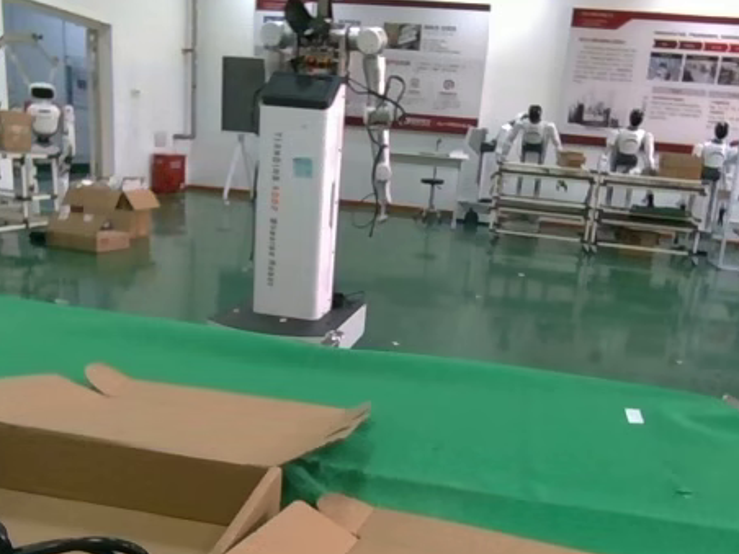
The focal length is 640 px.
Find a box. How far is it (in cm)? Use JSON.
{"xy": [676, 165], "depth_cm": 586.4}
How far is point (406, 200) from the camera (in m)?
6.72
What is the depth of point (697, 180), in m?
5.71
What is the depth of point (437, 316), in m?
3.81
